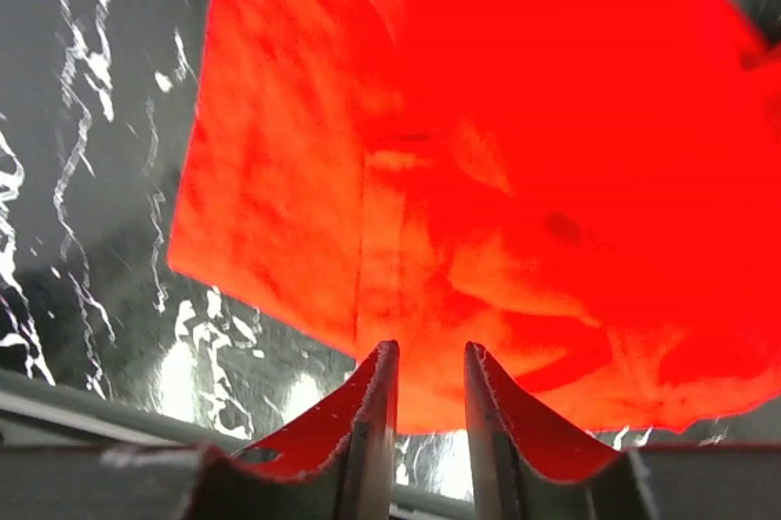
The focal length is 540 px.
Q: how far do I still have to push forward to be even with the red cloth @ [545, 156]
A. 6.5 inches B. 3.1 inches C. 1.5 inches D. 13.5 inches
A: B. 3.1 inches
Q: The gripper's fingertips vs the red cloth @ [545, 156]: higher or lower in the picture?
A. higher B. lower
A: B. lower
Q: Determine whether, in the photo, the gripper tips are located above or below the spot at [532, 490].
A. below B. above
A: B. above
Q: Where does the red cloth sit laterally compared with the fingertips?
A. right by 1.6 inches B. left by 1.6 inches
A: A. right by 1.6 inches
